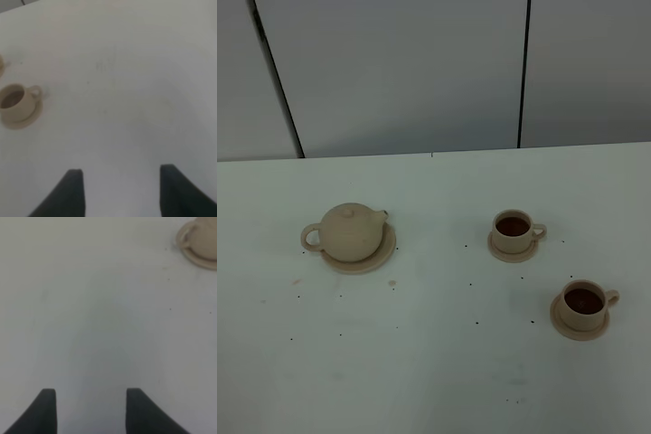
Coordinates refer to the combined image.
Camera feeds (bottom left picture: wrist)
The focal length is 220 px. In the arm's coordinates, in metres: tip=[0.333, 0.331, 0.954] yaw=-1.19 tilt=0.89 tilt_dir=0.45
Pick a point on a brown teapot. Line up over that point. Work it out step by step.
Brown teapot: at (209, 237)
Spot straight below the gripper: (95, 422)
Offset right in the image ≈ 0.189 m
Offset up in the image ≈ 0.265 m
Image right, in the arm's axes = (cos(yaw), sin(yaw)) = (cos(-1.19), sin(-1.19)) = (0.372, -0.928)
Image up, in the arm's axes = (-sin(yaw), cos(yaw)) = (0.928, 0.372)
Move = offset right × image right + offset up × image up = 0.189 × (0.372, -0.928) + 0.265 × (0.928, 0.372) = (0.316, -0.077) m
Goal = tip + move = (0.333, 0.331) + (0.316, -0.077) = (0.649, 0.254) m
Distance to move = √(0.316² + (-0.077)²) = 0.325 m
Lined up to begin with (within 0.02 m)? 0.325 ≥ 0.02, so no
